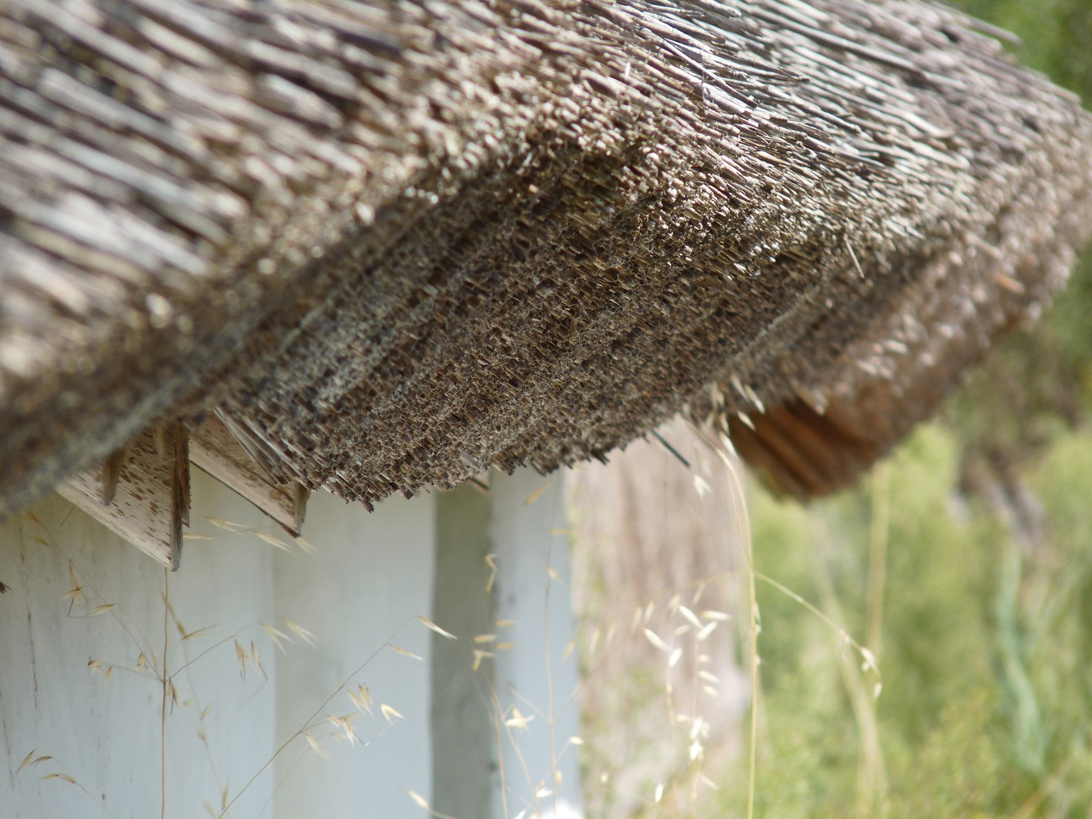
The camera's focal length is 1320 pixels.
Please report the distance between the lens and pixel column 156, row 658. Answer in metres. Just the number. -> 1.40
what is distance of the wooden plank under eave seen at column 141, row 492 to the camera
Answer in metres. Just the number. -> 1.26
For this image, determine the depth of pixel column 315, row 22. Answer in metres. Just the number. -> 0.95
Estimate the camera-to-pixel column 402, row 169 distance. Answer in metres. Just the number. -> 0.95
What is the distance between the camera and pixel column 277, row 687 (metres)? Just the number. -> 1.51
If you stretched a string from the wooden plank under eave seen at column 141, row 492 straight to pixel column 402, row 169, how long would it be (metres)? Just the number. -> 0.49
